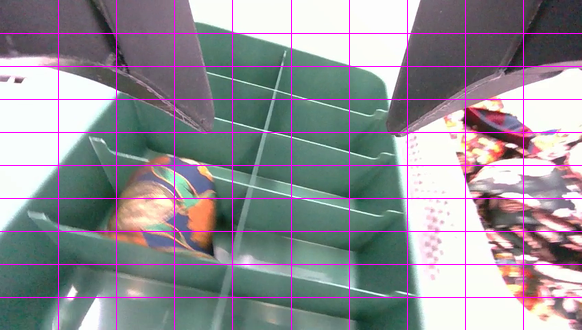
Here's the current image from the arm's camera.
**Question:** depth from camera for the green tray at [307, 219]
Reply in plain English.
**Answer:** From the lens, the green tray at [307, 219] is about 24.2 cm away.

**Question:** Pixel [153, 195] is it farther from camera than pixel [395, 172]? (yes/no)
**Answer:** no

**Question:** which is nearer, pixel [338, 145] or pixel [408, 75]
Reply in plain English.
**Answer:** Measured from the camera, the closer of pixel [338, 145] and pixel [408, 75] is pixel [408, 75].

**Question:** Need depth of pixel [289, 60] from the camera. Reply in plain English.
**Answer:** Pixel [289, 60] lies at roughly 31.7 cm from the camera.

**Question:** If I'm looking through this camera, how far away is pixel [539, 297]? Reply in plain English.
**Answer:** Looking through the camera, pixel [539, 297] is about 24.2 cm away.

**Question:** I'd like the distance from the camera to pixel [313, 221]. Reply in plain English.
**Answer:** Looking through the camera, pixel [313, 221] is about 24.4 cm away.

